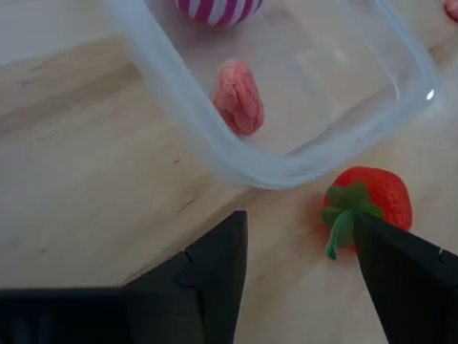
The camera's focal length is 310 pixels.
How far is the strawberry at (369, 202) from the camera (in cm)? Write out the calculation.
True size ≈ 3.7 cm
Endpoints: (323, 221), (406, 188)
Size in pixels = √((406 − 323)² + (221 − 188)²) = 89 px
Depth = focal length × true size ÷ size in pixels = 310 × 3.7 ÷ 89 = 12.9 cm
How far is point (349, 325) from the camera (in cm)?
13.6
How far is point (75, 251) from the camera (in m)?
0.104
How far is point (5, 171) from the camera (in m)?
0.104
